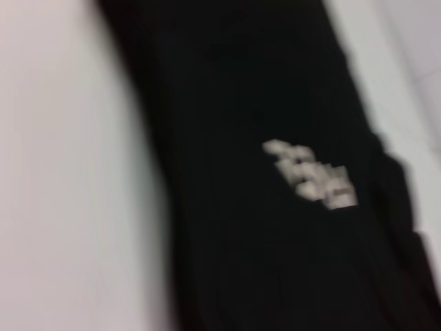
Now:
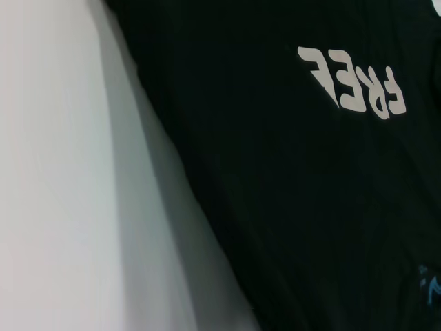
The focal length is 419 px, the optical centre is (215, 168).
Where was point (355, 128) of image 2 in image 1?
[316, 212]
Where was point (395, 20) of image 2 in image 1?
[349, 129]
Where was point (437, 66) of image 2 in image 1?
[383, 172]
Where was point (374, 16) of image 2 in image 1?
[333, 124]
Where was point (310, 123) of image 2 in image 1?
[280, 201]
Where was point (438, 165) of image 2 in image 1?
[383, 255]
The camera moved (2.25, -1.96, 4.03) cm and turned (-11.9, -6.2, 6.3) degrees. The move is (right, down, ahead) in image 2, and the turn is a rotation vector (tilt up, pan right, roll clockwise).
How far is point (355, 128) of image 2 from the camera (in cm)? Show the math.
Same point in image 1: (316, 212)
Lens distortion: small
With the camera's turn undone = (316, 212) rotated by (11.9, 6.2, -6.3) degrees = (365, 110)
Shift in y = 110 - 128 = -18 px
Pixels from centre = 110 - 168 = -58 px
Depth = (focal length * move down - pixels from centre * move ahead) / shift = (419 * (-1.96) - (-58) * 4.03) / (-18) = (-821.24 - (-233.74)) / (-18) = -587.5 / (-18) = 32.6 cm
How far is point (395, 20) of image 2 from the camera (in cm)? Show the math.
Same point in image 1: (349, 129)
Lens distortion: small
With the camera's turn undone = (349, 129) rotated by (11.9, 6.2, -6.3) degrees = (398, 16)
Shift in y = 16 - 20 = -4 px, too small to triangulate
Depth ≈ 43.5 cm
